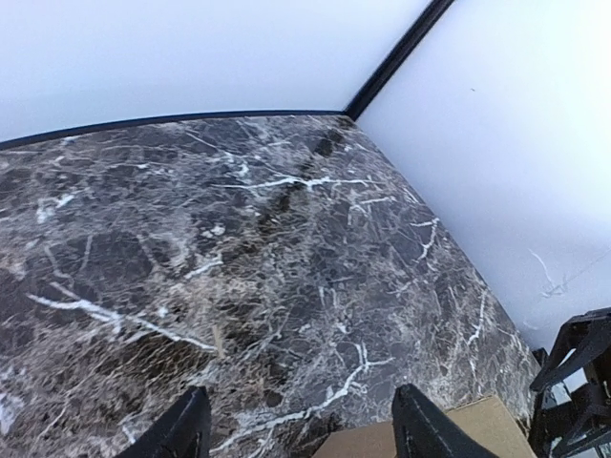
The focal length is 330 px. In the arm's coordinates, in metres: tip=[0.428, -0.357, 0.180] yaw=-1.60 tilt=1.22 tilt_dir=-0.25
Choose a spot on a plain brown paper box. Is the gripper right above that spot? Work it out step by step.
Plain brown paper box: pixel (487, 420)
Going straight down, the gripper lands at: (189, 437)
Gap right in the image ≈ 0.122 m
Gap up in the image ≈ -0.006 m, ignoring height (the point only appears above the landing spot because of the viewpoint)
Image right, in the arm's axes = (cos(yaw), sin(yaw)) = (cos(-1.60), sin(-1.60)) = (-0.029, -1.000)
Image up, in the arm's axes = (-sin(yaw), cos(yaw)) = (1.000, -0.029)
Move = gap right · image right + gap up · image up = 0.122 · (-0.029, -1.000) + (-0.006) · (1.000, -0.029) = (-0.010, -0.122) m
New position = tip + move = (0.428, -0.357) + (-0.010, -0.122) = (0.418, -0.479) m
Distance to move = √((-0.010)² + (-0.122)²) = 0.122 m
Lined up (within 0.02 m)? 0.122 ≥ 0.02, so no
